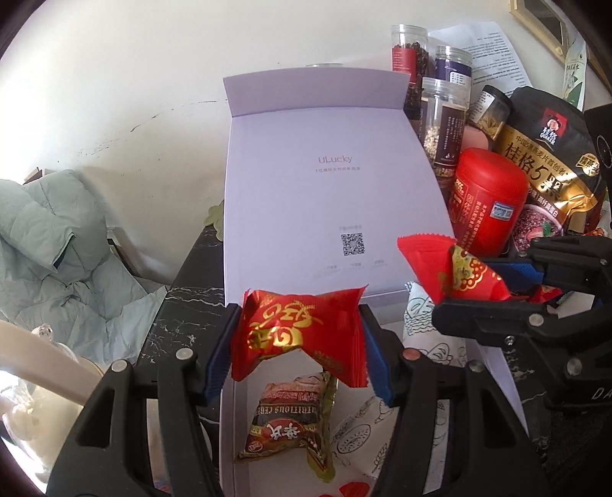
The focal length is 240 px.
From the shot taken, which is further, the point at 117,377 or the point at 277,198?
the point at 277,198

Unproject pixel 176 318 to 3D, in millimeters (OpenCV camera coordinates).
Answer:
(-149, 90, 249)

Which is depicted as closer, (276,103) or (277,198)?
(277,198)

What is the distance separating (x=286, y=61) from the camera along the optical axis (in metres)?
0.305

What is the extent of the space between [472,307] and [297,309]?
76 millimetres

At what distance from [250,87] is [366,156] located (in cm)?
15.4

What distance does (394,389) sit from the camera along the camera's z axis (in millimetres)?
63

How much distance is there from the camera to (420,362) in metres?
0.068

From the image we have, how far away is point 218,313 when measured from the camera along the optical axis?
254mm

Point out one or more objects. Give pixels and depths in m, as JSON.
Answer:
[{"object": "red canister", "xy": [486, 203], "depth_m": 0.193}, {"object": "brown cereal bar", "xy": [291, 421], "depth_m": 0.115}, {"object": "open lilac gift box", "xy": [333, 199], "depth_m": 0.214}]

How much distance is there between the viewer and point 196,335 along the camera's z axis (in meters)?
0.231

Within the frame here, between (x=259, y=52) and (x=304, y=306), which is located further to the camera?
(x=259, y=52)

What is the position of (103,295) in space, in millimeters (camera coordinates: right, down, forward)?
(-579, 151, 505)

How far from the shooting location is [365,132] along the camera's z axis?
0.242 meters

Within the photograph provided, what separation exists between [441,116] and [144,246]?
79.7cm

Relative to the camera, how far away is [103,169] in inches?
17.97

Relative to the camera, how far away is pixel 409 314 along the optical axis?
0.178m

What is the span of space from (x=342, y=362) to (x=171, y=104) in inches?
19.97
